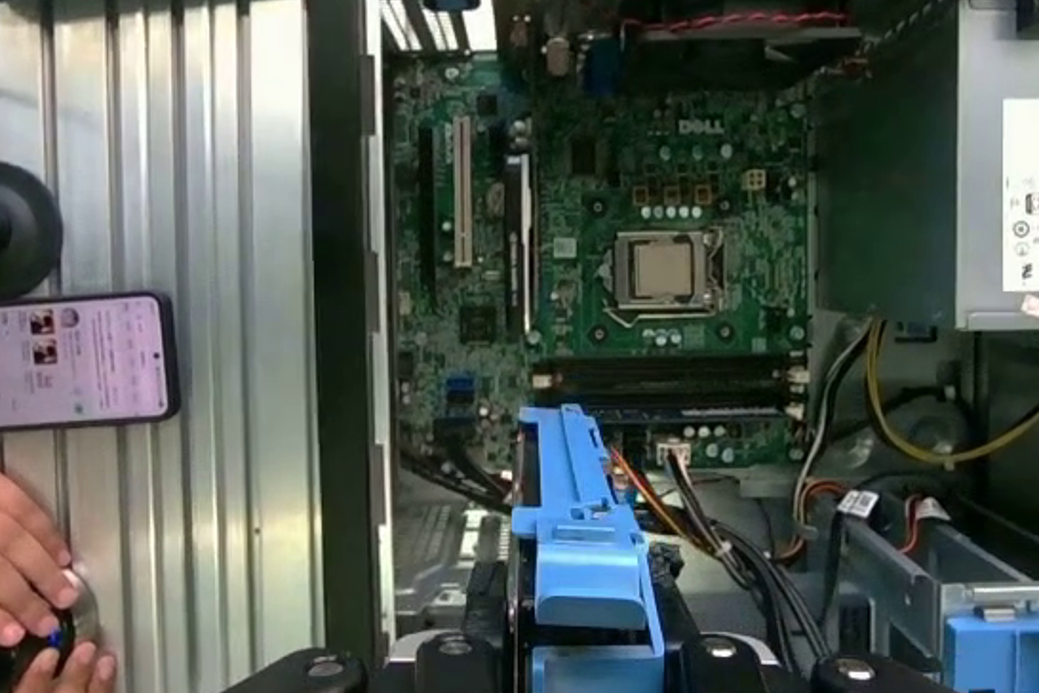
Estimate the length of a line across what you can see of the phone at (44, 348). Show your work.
Real size ≈ 7.7 cm
Edge pixels: (41, 300), (50, 428)
Size in the image = √((50 - 41)² + (428 - 300)²) = 128 px
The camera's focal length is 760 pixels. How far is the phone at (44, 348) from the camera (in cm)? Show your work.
Distance = focal length · real size / size in the image = 760 · 7.7 / 128 = 45.7 cm
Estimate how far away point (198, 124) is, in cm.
45.5
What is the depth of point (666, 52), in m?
0.326
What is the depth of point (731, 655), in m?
0.109
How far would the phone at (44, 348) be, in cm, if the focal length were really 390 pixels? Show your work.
Distance = focal length · real size / size in the image = 390 · 7.7 / 128 = 23.5 cm
